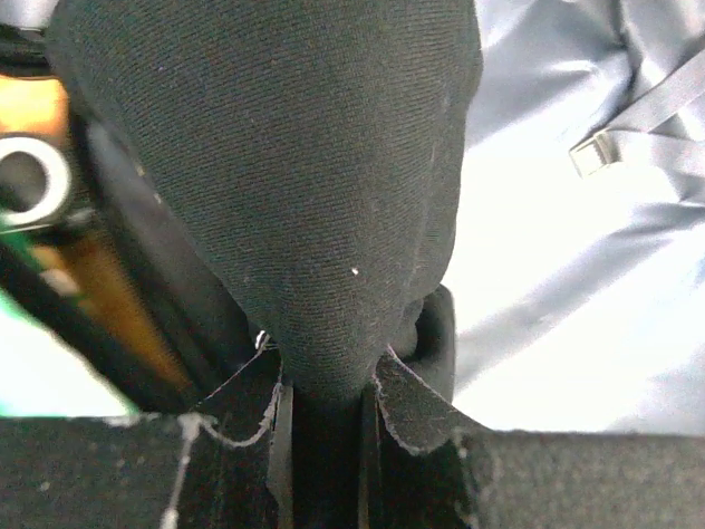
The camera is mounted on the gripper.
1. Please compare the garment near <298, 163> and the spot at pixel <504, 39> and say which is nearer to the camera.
garment near <298, 163>
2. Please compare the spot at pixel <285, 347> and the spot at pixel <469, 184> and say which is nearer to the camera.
spot at pixel <285, 347>
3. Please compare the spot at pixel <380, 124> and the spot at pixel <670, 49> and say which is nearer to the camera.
spot at pixel <380, 124>
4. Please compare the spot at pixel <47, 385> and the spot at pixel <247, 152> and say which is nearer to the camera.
spot at pixel <247, 152>
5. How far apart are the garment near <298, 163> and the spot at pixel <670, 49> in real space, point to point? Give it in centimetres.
35.5
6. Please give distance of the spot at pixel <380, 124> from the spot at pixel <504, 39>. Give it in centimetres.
32.4
